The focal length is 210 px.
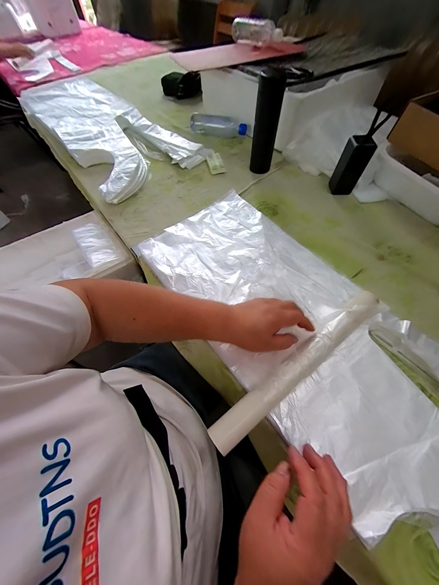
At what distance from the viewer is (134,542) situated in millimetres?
177

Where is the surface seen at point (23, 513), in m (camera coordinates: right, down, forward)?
(-0.129, 0.145, 0.141)

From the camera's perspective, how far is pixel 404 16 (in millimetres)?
1062

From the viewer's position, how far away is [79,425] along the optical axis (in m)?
0.19

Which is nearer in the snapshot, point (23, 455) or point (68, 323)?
point (23, 455)

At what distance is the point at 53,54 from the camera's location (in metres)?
1.36

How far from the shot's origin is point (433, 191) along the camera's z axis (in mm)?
489

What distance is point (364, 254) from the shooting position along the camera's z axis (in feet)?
1.62

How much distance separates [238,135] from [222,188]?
12.32 inches

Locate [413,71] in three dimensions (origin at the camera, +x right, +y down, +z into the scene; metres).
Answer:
(0.872, -0.995, 0.963)

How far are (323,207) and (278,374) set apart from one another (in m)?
0.47

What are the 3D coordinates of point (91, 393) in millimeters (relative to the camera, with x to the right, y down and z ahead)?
(-135, 107, 226)

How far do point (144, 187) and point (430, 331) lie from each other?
0.78 metres

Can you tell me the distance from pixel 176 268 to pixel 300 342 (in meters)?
0.29

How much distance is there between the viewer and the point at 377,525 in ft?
0.85

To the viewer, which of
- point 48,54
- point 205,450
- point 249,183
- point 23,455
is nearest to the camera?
point 23,455

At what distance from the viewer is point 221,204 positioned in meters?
0.57

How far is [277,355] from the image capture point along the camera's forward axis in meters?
0.36

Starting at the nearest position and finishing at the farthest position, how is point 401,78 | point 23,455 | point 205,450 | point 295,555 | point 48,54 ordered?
point 23,455
point 295,555
point 205,450
point 401,78
point 48,54

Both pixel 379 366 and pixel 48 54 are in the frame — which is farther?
pixel 48 54

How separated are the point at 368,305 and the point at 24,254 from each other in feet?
2.89

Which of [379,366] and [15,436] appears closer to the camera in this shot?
[15,436]

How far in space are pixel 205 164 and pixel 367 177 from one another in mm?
488
